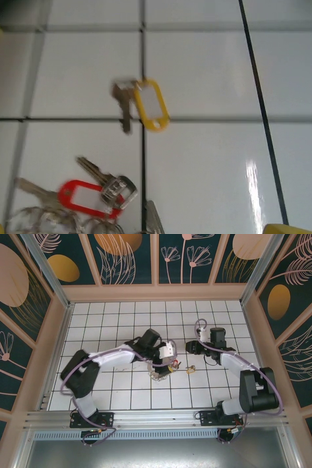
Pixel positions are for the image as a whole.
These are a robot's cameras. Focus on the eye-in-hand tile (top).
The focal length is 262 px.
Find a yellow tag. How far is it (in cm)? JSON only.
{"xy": [147, 106], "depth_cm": 22.1}
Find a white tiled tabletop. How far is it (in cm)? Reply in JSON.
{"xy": [210, 61], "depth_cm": 24.0}
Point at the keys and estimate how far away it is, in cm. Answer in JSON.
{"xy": [92, 196], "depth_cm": 19.5}
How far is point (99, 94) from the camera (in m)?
0.229
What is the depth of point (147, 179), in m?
0.199
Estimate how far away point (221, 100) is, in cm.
22.3
